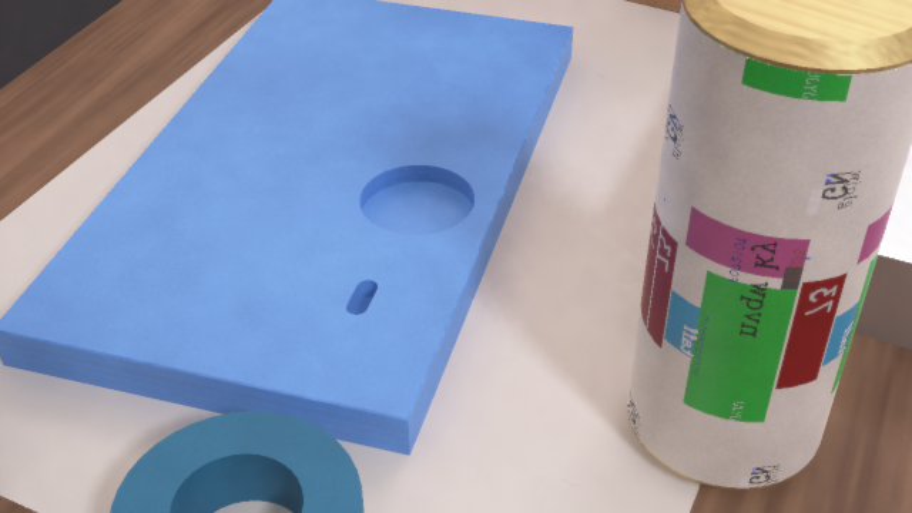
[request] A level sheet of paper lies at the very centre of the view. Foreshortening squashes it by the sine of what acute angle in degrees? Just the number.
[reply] 40
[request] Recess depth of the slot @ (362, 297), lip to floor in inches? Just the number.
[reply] 0.3
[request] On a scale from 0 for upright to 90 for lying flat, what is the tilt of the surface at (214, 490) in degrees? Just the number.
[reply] 0
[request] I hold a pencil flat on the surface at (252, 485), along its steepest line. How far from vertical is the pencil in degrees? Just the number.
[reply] 0
